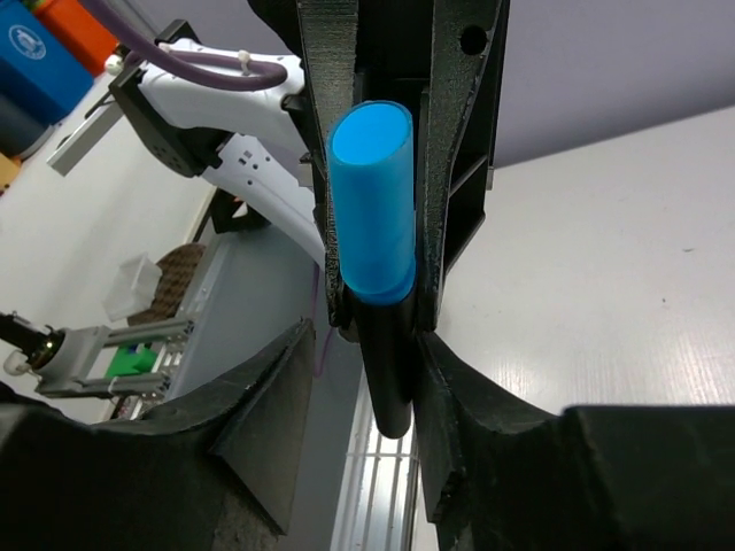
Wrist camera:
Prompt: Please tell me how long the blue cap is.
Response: 42 mm.

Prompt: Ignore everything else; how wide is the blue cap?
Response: 15 mm.

